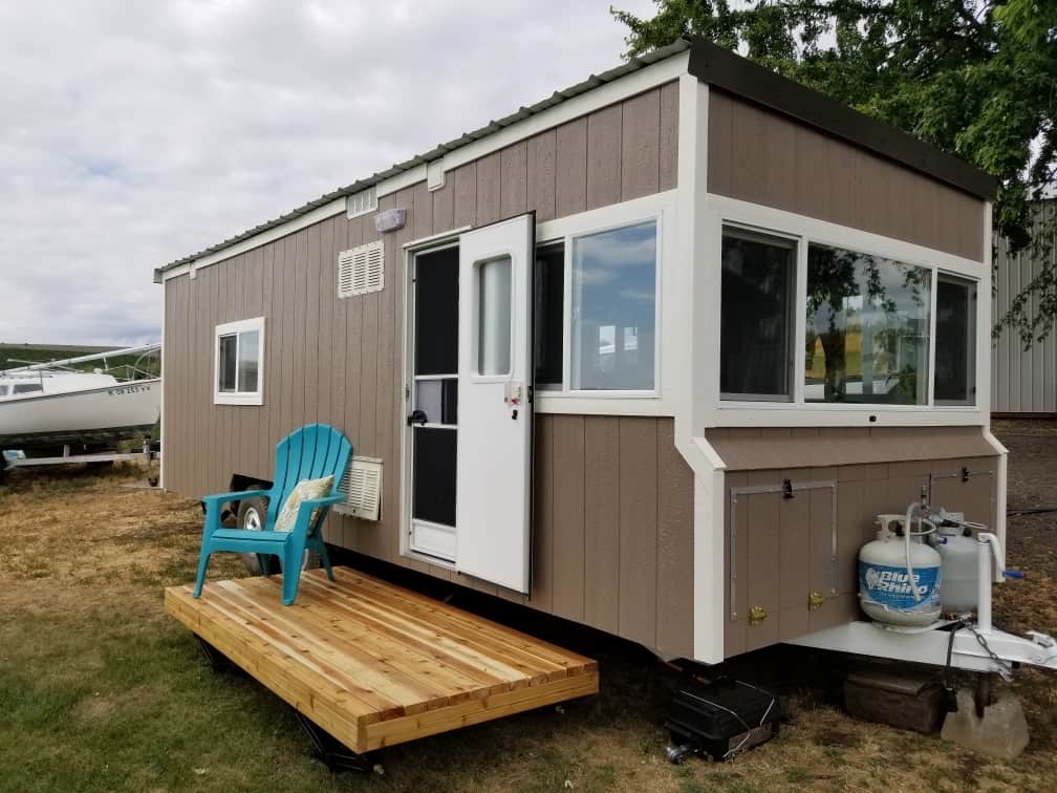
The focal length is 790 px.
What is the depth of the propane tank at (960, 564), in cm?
335.2
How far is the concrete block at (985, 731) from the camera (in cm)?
307.4
